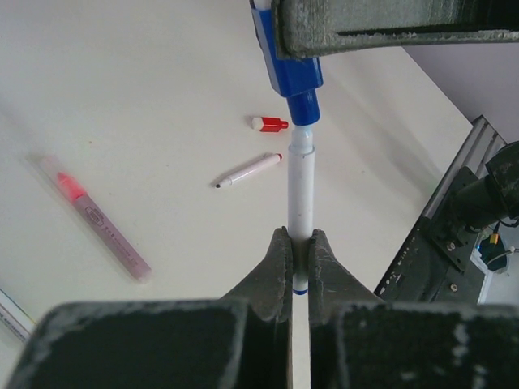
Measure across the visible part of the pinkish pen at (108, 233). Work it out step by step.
Physical size ≈ 12.1 cm
Opposite edges: (44, 158), (146, 277)
Size in the image = sqrt((146 - 44)^2 + (277 - 158)^2) = 157 px
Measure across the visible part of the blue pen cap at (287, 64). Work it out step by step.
Physical size ≈ 1.2 cm
Opposite edges: (268, 70), (310, 58)
Size in the image = sqrt((310 - 268)^2 + (70 - 58)^2) = 44 px
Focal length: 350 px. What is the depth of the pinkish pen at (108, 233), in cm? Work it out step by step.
Depth = focal length * physical size / size in the image = 350 * 12.1 / 157 = 27.0 cm
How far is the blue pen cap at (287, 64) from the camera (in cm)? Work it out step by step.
Depth = focal length * physical size / size in the image = 350 * 1.2 / 44 = 9.5 cm
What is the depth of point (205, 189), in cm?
32.2
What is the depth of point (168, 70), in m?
0.362
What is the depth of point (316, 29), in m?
0.085
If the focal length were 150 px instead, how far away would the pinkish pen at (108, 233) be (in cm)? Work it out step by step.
Depth = focal length * physical size / size in the image = 150 * 12.1 / 157 = 11.6 cm
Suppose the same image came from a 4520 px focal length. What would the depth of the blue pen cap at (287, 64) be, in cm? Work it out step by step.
Depth = focal length * physical size / size in the image = 4520 * 1.2 / 44 = 123.3 cm
